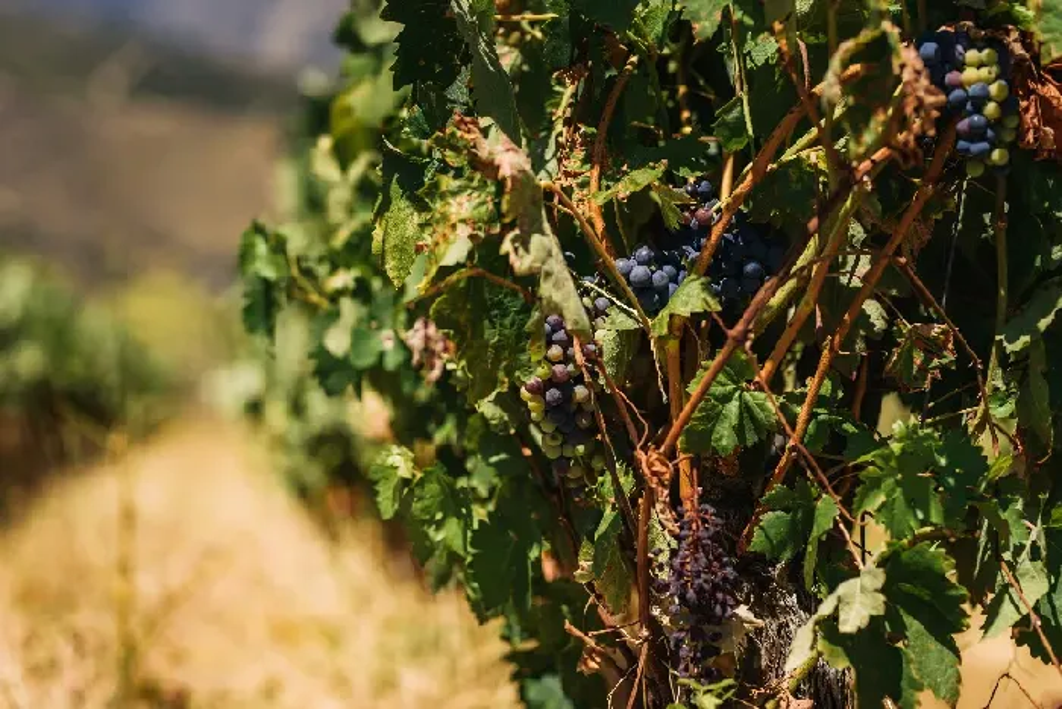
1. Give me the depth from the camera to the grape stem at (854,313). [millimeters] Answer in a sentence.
The range from the camera to the grape stem at (854,313) is 1296 millimeters.
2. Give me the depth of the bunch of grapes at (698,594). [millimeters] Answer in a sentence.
The range from the camera to the bunch of grapes at (698,594) is 1286 millimeters.
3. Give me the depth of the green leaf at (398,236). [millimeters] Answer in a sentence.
The range from the camera to the green leaf at (398,236) is 1346 millimeters.
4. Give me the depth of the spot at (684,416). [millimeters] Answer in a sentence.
The range from the camera to the spot at (684,416) is 1295 millimeters.
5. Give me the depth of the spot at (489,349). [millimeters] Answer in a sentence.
The range from the camera to the spot at (489,349) is 1311 millimeters.
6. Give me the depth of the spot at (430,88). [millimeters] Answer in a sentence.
The range from the camera to the spot at (430,88) is 1350 millimeters.
